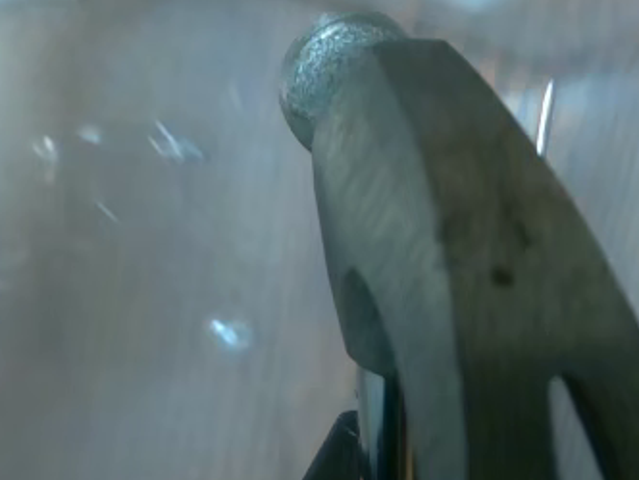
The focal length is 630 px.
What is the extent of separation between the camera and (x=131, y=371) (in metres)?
0.161

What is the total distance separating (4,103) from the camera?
147 mm

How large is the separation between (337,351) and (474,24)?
9.9cm

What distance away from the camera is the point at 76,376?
6.23 inches

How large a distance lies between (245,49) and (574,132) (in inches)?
3.94

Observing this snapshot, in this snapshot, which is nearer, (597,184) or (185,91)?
(185,91)

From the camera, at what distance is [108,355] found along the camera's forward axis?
160 millimetres

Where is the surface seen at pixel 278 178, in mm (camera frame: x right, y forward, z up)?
(-10, 163, 16)

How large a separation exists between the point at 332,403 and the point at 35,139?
9.9 cm

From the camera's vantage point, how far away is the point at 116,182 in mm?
155

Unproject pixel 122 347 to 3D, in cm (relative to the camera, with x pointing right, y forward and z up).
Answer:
(-4.8, 16.0, -2.6)

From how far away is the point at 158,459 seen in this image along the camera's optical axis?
6.52 inches

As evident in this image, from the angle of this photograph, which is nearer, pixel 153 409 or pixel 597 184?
pixel 153 409

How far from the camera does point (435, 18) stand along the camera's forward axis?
6.60 inches

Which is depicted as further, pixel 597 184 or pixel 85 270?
pixel 597 184

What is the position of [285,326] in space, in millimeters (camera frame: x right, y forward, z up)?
(-8, 169, -23)

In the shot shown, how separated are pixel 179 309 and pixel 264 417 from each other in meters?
0.037

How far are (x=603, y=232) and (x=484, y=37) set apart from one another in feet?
0.237

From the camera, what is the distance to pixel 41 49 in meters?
0.147

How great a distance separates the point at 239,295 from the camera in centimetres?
16.5

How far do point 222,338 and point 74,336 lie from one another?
0.035 metres
